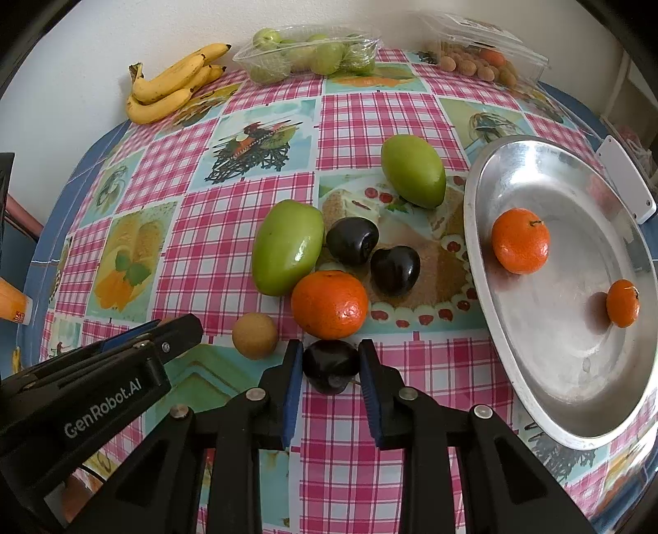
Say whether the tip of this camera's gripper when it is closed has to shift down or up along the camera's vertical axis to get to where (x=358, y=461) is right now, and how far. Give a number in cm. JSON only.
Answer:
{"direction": "down", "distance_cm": 5.8}

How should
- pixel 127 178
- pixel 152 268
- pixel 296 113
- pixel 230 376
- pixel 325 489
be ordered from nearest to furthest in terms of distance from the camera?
1. pixel 325 489
2. pixel 230 376
3. pixel 152 268
4. pixel 296 113
5. pixel 127 178

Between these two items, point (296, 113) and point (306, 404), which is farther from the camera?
point (296, 113)

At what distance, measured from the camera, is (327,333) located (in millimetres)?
115

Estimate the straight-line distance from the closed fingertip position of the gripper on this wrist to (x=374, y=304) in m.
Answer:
0.036

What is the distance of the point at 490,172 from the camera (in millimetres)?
130

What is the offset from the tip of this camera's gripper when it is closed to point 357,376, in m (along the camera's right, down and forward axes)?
(0.015, 0.013, -0.003)

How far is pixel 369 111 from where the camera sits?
0.201 m

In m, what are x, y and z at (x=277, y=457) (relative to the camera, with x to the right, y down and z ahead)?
(-0.028, 0.097, 0.114)

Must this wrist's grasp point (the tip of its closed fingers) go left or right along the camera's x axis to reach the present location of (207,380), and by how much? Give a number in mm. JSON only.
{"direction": "left", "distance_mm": 75}

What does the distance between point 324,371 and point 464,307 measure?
3.43 inches

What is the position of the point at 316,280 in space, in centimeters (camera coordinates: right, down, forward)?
(-0.5, -0.1, 11.8)

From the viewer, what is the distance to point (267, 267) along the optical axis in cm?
12.6

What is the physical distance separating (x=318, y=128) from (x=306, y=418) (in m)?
0.228

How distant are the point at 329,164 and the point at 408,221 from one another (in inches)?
3.04

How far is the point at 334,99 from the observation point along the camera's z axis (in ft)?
0.704

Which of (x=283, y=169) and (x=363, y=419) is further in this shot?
(x=283, y=169)

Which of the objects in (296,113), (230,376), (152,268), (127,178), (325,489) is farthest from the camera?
(127,178)

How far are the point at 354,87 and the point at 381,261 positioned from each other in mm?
227

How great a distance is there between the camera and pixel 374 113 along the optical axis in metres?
0.198

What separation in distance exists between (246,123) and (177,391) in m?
0.259

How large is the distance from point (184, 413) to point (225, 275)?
109 mm

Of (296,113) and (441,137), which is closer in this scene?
(441,137)

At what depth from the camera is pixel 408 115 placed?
19.3 centimetres

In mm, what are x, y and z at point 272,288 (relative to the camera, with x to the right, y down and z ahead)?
(-28, 3, 129)

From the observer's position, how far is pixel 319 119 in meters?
0.205

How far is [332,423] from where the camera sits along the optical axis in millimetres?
119
